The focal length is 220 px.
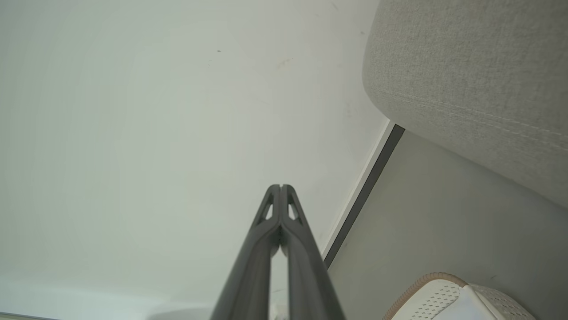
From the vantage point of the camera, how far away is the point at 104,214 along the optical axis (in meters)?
0.721

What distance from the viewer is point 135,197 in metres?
0.707

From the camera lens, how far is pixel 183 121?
61.1cm

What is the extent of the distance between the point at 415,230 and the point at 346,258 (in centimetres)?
35.2

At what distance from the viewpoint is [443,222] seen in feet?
1.698

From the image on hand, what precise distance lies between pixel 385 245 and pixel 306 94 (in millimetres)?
524

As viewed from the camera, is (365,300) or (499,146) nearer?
(499,146)

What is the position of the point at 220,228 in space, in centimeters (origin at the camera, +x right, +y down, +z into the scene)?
(-23.6, 18.9, 80.6)

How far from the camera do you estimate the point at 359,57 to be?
0.583 m

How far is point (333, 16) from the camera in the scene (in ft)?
1.743

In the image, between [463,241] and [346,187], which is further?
[346,187]

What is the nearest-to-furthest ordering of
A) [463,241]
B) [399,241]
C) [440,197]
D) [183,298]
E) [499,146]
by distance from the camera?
1. [499,146]
2. [463,241]
3. [440,197]
4. [399,241]
5. [183,298]

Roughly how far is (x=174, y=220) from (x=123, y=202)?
17.2 centimetres

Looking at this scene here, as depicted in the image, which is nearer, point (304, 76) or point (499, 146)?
point (499, 146)

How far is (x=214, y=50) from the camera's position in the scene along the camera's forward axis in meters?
0.537

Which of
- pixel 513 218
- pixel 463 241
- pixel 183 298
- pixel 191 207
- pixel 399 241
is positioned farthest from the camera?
pixel 183 298

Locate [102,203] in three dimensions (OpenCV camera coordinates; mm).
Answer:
(-599, 86, 701)

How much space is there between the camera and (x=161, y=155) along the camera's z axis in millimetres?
651

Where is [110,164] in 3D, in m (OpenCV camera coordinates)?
(-0.522, -0.039, 0.643)

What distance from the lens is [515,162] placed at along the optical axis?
173 millimetres

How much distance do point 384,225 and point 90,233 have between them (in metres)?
1.019

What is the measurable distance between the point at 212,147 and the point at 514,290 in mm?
749

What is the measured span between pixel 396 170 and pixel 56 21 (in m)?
0.987
